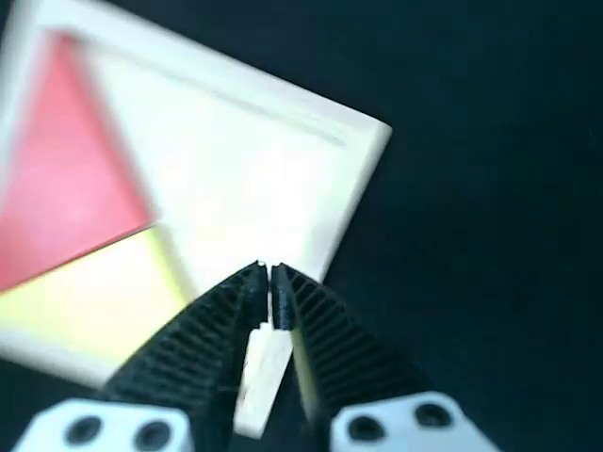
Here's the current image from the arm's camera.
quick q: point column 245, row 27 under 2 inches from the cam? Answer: No
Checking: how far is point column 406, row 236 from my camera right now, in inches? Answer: 6.2 inches
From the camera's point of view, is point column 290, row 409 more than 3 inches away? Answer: Yes
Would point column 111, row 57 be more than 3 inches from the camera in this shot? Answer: Yes
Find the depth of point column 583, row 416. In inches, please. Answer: 6.9 inches
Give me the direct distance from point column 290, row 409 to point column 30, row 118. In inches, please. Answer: 5.6 inches
